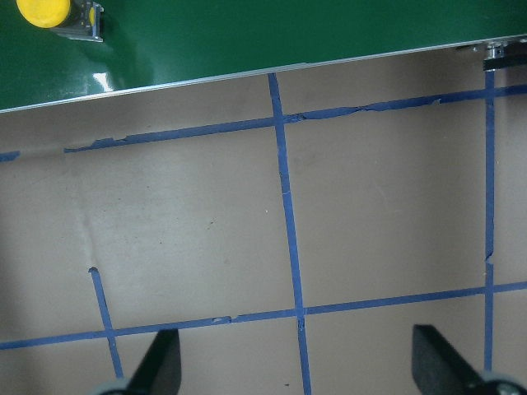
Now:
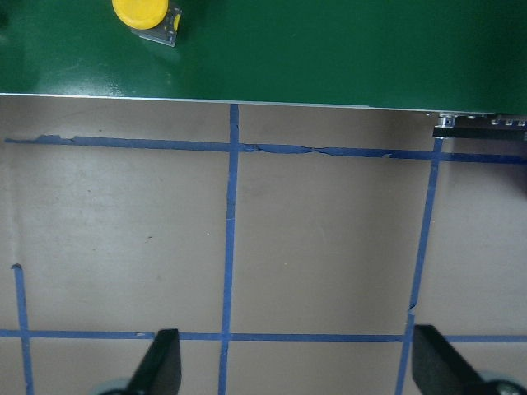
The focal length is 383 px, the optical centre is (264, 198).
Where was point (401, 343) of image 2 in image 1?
[483, 296]
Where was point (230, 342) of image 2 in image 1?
[306, 317]
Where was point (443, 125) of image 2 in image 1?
[493, 56]
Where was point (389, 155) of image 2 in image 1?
[439, 101]
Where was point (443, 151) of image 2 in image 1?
[496, 86]
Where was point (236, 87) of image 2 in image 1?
[275, 54]
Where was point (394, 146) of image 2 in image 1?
[442, 89]
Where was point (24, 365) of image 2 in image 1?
[113, 364]
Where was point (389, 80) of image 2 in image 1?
[429, 16]
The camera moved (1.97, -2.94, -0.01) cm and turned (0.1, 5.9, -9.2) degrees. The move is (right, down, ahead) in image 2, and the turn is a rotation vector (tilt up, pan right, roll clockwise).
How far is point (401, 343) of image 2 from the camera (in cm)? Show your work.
In image 1: (483, 296)
Lens distortion: small
Corrected for the turn = (483, 296) rotated by (-0.1, -5.9, 9.2) degrees = (416, 321)
Disparity in y = 321 - 343 = -22 px
Pixels from centre = 321 - 198 = 123 px
Depth = (focal length × move down - pixels from centre × move ahead) / disparity = (383 × (-2.94) - 123 × (-0.01)) / (-22) = (-1126.02 - (-1.23)) / (-22) = -1124.79 / (-22) = 51.1 cm
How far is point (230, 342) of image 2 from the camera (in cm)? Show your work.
In image 1: (306, 317)
Lens distortion: small
Corrected for the turn = (306, 317) rotated by (-0.1, -5.9, 9.2) degrees = (247, 319)
Disparity in y = 319 - 342 = -23 px
Pixels from centre = 319 - 198 = 121 px
Depth = (focal length × move down - pixels from centre × move ahead) / disparity = (383 × (-2.94) - 121 × (-0.01)) / (-23) = (-1126.02 - (-1.21)) / (-23) = -1124.81 / (-23) = 48.9 cm
